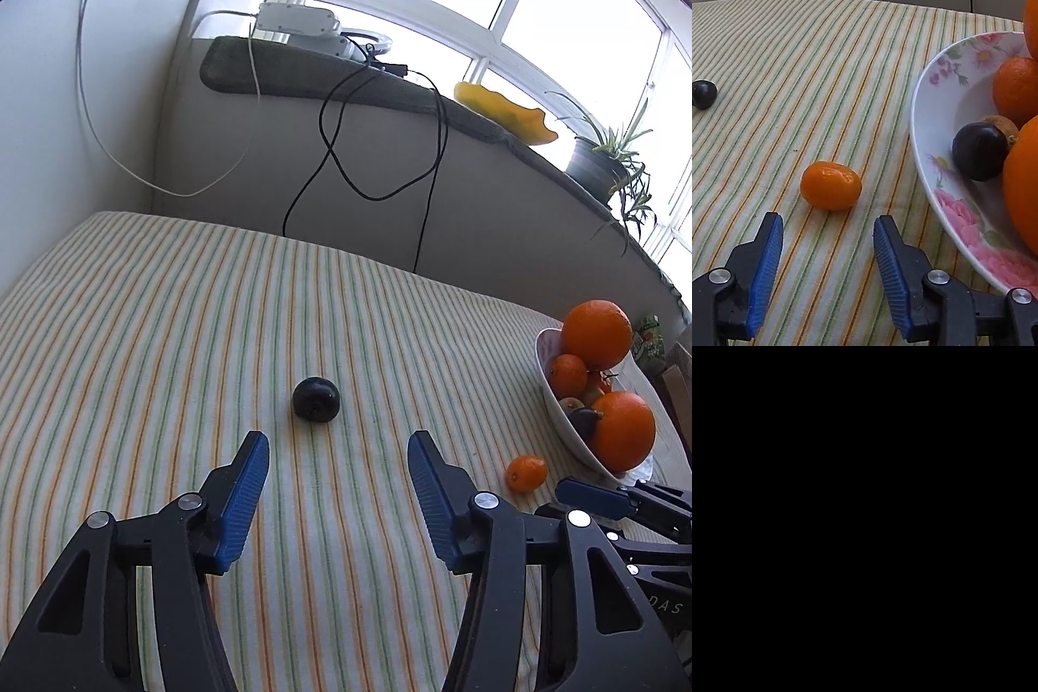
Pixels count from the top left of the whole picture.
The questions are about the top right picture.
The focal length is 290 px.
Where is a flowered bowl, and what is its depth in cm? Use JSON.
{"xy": [931, 97], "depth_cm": 13.8}
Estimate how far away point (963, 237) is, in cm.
9.2
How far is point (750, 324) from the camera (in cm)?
6.3
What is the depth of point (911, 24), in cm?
22.7
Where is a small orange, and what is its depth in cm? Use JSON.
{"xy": [830, 185], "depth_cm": 13.0}
